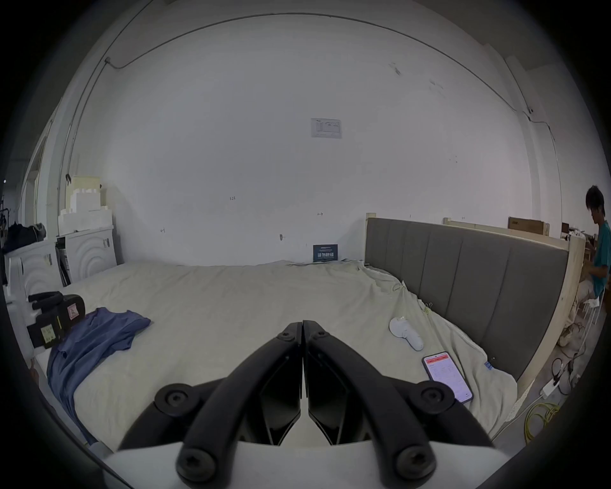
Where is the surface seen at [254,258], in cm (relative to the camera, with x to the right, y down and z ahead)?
(-36.0, 9.4, 123.8)

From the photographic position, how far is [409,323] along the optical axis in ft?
1.406

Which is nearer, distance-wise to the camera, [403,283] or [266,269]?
[403,283]

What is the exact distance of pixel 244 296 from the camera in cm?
69.8

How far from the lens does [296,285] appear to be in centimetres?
81.1

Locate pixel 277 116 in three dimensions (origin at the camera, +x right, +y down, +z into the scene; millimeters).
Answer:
(-201, -918, 1081)

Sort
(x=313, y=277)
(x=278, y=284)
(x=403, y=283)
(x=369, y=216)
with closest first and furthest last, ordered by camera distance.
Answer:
(x=403, y=283) < (x=278, y=284) < (x=313, y=277) < (x=369, y=216)

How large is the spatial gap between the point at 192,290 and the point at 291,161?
98.8 cm

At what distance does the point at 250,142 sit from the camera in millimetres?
1102

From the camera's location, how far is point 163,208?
44.19 inches

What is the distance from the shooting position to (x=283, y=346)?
7.5 cm

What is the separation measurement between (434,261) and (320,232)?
0.825 meters

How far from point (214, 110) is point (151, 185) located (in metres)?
0.786

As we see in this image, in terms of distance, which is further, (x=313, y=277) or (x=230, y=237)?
(x=230, y=237)

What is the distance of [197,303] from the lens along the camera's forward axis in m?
0.608

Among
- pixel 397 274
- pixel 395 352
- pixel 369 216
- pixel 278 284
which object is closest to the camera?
pixel 395 352

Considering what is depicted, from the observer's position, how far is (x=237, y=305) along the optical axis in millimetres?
623

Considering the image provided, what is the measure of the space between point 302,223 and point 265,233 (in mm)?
267

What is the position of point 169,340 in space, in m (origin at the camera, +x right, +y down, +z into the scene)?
(-0.397, 0.277, 0.381)

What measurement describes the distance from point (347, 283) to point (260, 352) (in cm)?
76.6

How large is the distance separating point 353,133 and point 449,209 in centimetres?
109.0

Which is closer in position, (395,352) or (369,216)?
(395,352)

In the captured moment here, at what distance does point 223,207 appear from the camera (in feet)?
3.827
